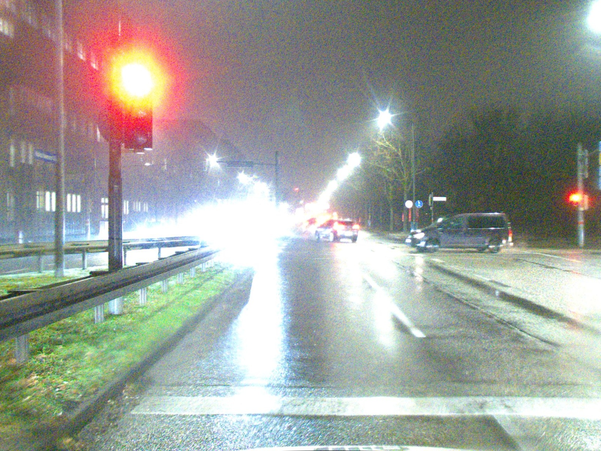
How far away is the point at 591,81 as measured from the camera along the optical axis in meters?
25.4

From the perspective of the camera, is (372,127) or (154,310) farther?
(372,127)

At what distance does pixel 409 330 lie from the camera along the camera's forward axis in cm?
859

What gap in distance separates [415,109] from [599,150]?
102ft

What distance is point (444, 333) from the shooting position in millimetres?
8425

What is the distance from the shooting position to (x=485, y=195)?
231ft

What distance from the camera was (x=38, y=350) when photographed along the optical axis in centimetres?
608

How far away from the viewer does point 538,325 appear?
898 cm

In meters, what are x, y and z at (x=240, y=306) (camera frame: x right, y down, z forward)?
(-1.08, 1.40, 11.09)

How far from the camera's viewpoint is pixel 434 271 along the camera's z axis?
17.9 metres

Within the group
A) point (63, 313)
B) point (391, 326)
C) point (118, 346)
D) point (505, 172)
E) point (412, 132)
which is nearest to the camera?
point (63, 313)

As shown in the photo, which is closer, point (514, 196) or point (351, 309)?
point (351, 309)

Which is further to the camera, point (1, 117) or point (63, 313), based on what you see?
point (1, 117)

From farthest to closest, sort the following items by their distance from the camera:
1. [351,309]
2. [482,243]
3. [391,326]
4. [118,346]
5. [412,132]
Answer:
[412,132] → [482,243] → [351,309] → [391,326] → [118,346]

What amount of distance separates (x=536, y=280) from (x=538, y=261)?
685cm

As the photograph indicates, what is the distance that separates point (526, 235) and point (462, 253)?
25905 millimetres

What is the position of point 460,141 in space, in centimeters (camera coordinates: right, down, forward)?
(1983, -997, 7441)

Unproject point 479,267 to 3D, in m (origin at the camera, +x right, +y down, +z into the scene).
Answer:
(5.65, 1.27, 18.92)

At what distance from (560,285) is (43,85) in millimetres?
51642

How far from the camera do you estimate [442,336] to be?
8.20 meters

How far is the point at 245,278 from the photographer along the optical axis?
15317 millimetres

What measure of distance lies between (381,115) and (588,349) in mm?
46732

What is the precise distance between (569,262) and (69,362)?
19091 mm
